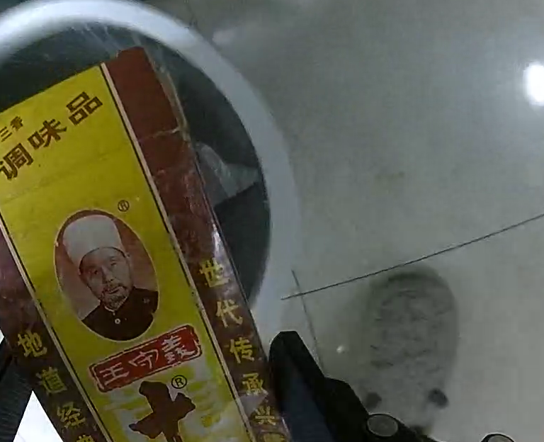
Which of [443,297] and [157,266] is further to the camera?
[443,297]

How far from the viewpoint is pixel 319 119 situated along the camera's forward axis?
0.39 metres

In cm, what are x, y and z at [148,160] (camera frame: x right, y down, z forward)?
(-2.6, -1.3, 8.9)

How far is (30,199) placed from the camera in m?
0.08

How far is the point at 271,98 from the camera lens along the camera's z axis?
0.39 m

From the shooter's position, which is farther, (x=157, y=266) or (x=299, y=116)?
(x=299, y=116)

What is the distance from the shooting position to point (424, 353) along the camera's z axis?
1.446 ft

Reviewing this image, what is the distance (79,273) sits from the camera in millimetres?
88

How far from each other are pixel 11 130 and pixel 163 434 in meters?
0.08

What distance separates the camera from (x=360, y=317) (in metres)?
0.44

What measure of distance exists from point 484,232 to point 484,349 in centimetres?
13.3

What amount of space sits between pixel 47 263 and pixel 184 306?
0.03 m

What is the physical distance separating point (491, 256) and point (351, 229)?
0.15m

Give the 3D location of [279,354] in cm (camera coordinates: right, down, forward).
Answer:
(0.3, 3.2, 10.4)

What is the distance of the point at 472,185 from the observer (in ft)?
1.27

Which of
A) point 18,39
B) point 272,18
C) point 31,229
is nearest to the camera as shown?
point 31,229

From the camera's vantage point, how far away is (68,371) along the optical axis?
0.09 metres

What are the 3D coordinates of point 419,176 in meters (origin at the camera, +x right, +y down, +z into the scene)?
(0.139, -0.040, 0.391)

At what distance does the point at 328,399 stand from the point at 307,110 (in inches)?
12.97

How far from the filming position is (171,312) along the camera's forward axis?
0.309 feet

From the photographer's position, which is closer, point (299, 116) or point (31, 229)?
point (31, 229)

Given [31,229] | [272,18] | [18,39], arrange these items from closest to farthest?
1. [31,229]
2. [18,39]
3. [272,18]

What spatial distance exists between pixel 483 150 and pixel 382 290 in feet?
0.55
